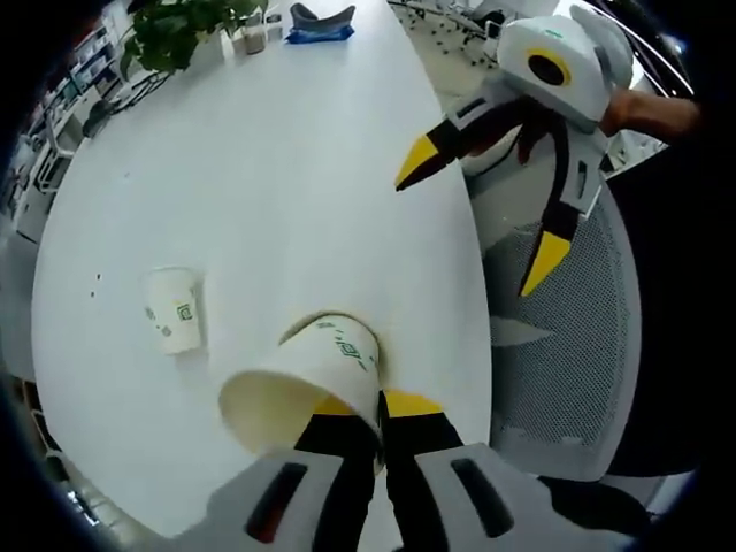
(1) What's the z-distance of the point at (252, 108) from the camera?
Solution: 308 millimeters
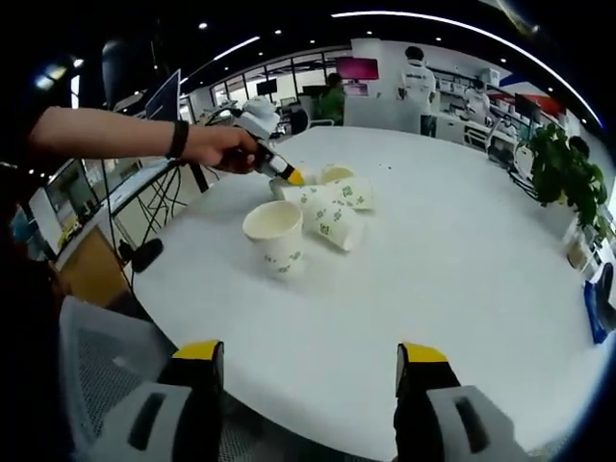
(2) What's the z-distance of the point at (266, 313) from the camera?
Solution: 245 millimeters
